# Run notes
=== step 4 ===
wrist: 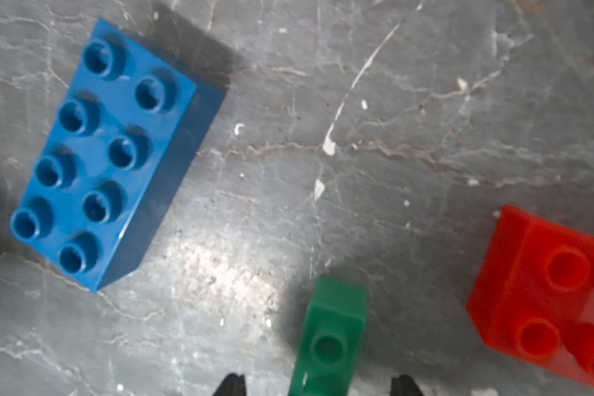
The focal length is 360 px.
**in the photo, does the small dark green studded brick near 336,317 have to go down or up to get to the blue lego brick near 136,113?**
up

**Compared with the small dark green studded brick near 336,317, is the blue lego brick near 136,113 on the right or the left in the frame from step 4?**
left

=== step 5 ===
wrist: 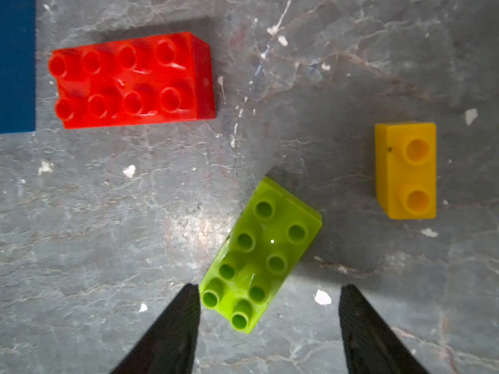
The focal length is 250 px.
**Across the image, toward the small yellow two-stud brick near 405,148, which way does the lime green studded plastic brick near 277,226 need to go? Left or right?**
right

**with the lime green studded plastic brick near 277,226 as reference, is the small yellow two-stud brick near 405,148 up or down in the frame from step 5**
up

